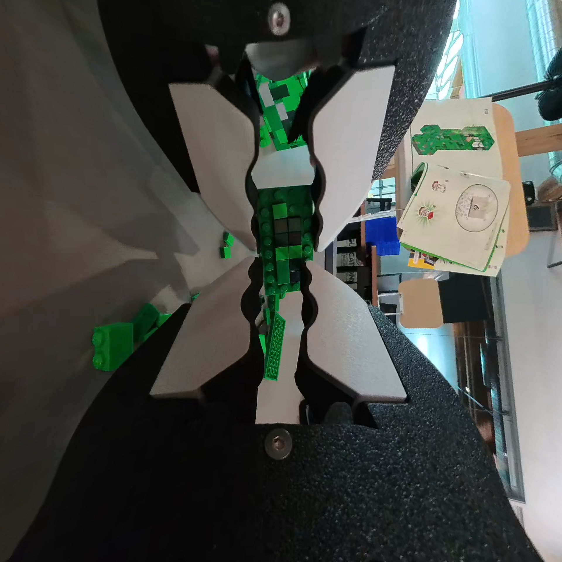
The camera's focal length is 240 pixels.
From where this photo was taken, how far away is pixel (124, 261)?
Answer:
About 10.2 centimetres.
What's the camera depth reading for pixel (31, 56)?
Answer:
About 7.5 centimetres.
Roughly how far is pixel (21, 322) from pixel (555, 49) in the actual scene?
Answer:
About 469.1 centimetres.
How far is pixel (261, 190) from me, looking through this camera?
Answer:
About 12.6 centimetres.
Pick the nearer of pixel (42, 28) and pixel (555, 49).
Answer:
Pixel (42, 28).
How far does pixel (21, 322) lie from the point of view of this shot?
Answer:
About 7.2 centimetres.
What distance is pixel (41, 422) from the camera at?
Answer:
About 7.6 centimetres.
